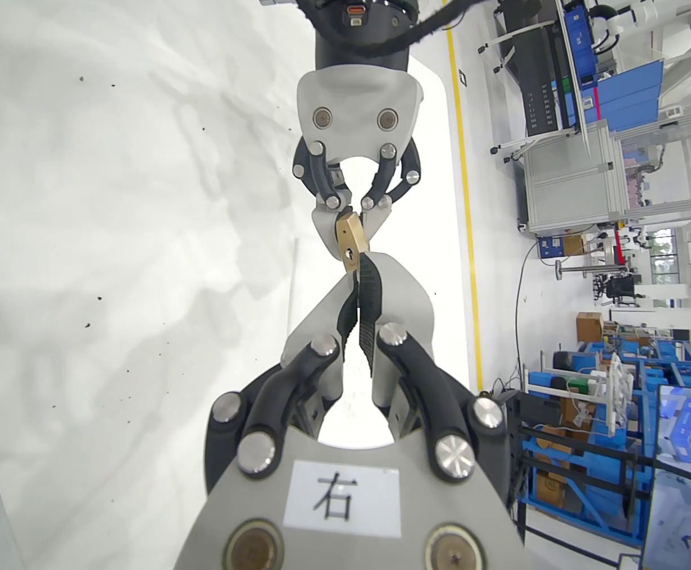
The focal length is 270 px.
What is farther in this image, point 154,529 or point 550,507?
point 550,507

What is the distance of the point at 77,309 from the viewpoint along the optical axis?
183 millimetres

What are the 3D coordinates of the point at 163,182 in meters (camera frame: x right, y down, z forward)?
(-0.154, -0.088, 0.216)

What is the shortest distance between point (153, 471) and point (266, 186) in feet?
0.902

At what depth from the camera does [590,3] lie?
2195mm

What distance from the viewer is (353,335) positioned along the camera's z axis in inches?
13.27

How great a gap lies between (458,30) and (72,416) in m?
3.198

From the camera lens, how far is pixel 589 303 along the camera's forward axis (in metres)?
4.717

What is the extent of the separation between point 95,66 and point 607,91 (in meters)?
7.073

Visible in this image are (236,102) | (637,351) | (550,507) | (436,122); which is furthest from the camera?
(637,351)

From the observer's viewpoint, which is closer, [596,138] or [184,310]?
[184,310]

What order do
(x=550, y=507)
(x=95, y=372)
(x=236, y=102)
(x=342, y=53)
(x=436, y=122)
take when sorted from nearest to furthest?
(x=342, y=53), (x=95, y=372), (x=236, y=102), (x=436, y=122), (x=550, y=507)

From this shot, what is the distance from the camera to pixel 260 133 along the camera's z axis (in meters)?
0.267

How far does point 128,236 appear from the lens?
202 millimetres

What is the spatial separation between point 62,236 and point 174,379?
13.9cm

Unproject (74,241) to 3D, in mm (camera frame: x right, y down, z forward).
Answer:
(-200, -32, 181)

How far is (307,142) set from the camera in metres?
0.161

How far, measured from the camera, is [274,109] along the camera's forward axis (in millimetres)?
277

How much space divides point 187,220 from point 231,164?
2.79 inches

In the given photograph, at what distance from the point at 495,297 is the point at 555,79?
6.455ft

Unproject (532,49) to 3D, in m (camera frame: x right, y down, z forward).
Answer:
(1.711, -2.135, 2.157)

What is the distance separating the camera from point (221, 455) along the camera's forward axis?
6.5 centimetres

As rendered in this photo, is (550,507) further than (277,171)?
Yes
